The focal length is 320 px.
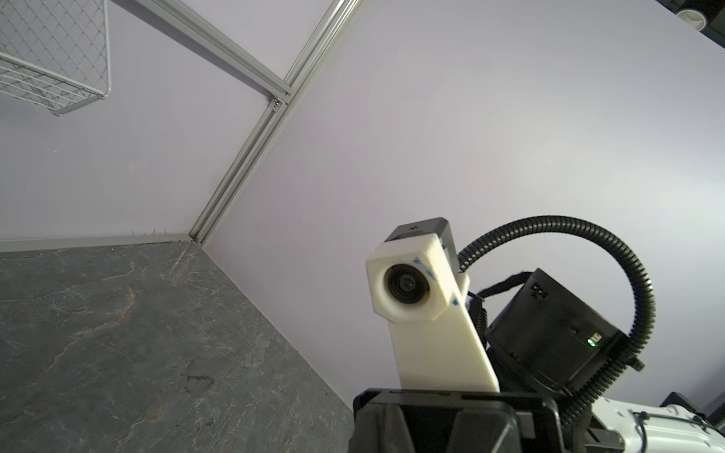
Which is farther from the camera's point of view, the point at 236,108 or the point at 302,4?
the point at 236,108

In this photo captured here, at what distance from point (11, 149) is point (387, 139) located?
1.898ft

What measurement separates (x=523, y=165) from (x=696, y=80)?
1.006 ft

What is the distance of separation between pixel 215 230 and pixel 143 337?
34.8cm

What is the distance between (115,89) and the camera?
49.1 cm

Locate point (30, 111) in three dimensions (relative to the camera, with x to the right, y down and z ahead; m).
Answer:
(-0.418, -0.134, 0.431)

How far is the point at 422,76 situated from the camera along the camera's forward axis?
0.69 metres

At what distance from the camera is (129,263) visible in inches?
23.29

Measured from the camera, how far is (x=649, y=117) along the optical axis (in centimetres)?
57.7

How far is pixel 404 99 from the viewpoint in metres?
0.70

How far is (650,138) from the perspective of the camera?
1.892 feet

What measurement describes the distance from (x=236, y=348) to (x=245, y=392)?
89 millimetres

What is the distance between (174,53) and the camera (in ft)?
1.72

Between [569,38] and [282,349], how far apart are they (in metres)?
0.80

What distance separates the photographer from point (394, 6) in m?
0.70

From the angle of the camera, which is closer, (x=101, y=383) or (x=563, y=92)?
(x=101, y=383)

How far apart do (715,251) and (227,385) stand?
871 millimetres

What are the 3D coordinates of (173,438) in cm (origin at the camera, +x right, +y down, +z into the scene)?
(-24.0, 25.3, 40.7)

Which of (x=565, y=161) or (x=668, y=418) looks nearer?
(x=668, y=418)

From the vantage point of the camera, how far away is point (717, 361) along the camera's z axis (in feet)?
1.79

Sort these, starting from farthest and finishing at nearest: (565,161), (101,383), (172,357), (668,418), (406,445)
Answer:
(565,161) → (172,357) → (101,383) → (668,418) → (406,445)

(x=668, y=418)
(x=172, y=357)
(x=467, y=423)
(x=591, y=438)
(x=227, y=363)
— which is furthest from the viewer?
(x=227, y=363)

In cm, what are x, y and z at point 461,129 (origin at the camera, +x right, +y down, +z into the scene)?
(20.4, -18.3, 66.5)
